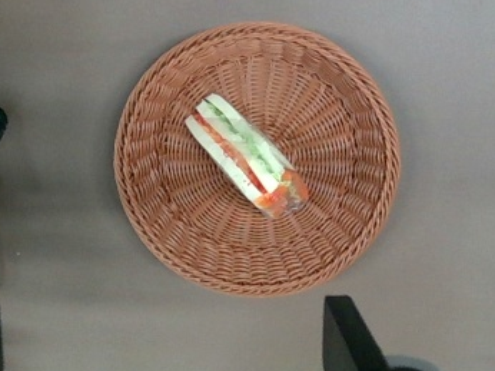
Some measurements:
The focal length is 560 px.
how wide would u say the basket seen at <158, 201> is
29.5cm.
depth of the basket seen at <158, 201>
61.5cm.
